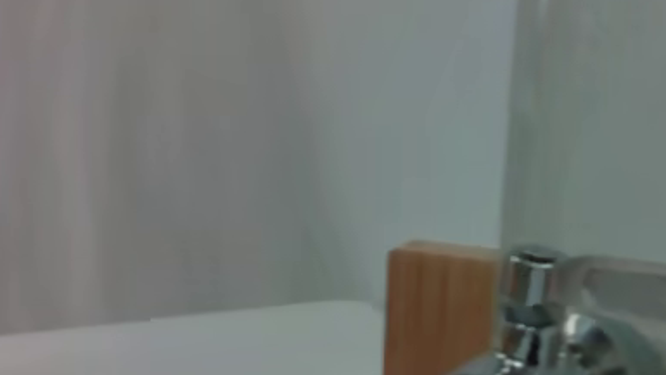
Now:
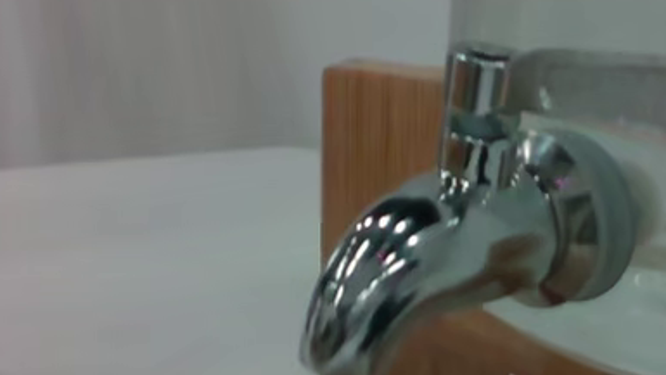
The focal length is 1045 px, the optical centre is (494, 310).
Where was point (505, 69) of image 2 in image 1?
[553, 270]
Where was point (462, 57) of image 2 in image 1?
[516, 259]
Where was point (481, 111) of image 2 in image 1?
[531, 302]
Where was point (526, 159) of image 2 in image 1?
[570, 338]
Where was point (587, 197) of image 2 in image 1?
[622, 371]
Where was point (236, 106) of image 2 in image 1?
[284, 262]
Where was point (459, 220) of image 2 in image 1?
out of view
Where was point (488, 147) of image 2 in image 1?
[538, 333]
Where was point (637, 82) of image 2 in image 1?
[663, 286]
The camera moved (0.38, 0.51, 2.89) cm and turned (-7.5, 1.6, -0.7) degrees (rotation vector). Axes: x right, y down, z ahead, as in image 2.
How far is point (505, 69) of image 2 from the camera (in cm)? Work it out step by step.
Same point in image 1: (553, 270)
Lens distortion: small
With the camera's turn undone = (553, 270) rotated by (7.5, -1.6, 0.7) degrees = (526, 132)
Disparity in y = 132 − 69 = 63 px
Pixels from centre = 132 − 310 = -178 px
Depth = (focal length × move down − pixels from centre × move ahead) / disparity = (1045 × 0.51 − (-178) × 2.89) / 63 = (532.95 − (-514.42)) / 63 = 1047.37 / 63 = 16.6 cm
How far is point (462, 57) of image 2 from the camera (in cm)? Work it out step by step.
Same point in image 1: (516, 259)
Lens distortion: small
With the camera's turn undone = (516, 259) rotated by (7.5, -1.6, 0.7) degrees = (488, 120)
Disparity in y = 120 − 57 = 63 px
Pixels from centre = 120 − 310 = -190 px
Depth = (focal length × move down − pixels from centre × move ahead) / disparity = (1045 × 0.51 − (-190) × 2.89) / 63 = (532.95 − (-549.1)) / 63 = 1082.05 / 63 = 17.2 cm
